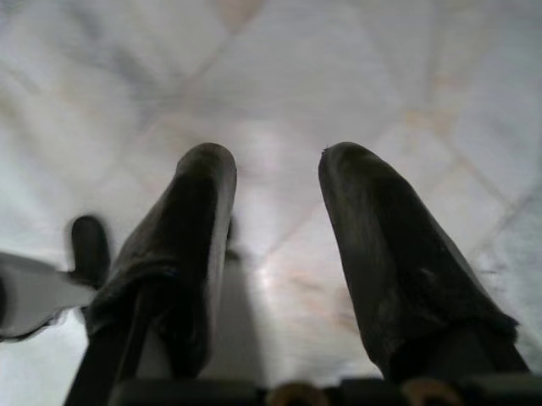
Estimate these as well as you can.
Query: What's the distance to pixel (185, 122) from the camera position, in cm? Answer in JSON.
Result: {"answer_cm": 62.7}
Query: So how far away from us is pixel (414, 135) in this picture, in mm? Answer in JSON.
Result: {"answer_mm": 653}
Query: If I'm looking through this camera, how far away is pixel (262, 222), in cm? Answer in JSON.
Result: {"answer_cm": 65.3}
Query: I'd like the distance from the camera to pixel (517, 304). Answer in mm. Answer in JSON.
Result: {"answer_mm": 693}
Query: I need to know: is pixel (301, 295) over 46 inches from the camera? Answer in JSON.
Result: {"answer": false}
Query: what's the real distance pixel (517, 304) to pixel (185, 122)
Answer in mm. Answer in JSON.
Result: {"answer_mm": 754}
